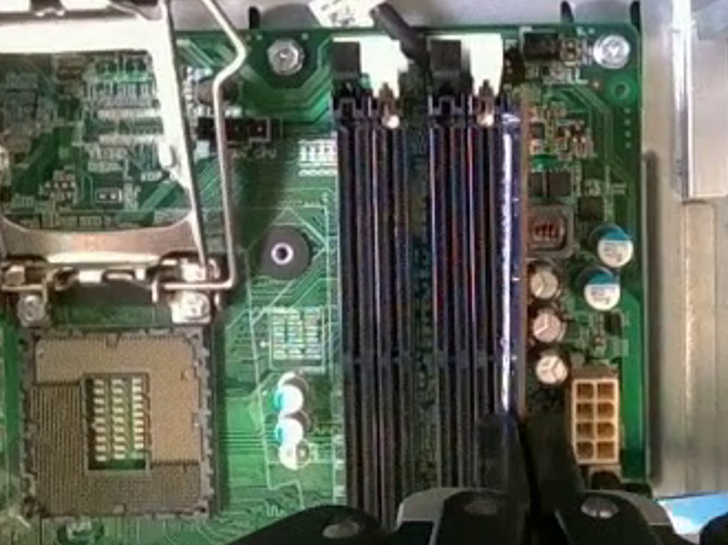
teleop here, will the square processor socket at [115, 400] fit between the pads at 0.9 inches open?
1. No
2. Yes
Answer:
1
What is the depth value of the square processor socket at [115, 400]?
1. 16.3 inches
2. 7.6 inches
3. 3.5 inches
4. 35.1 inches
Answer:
2
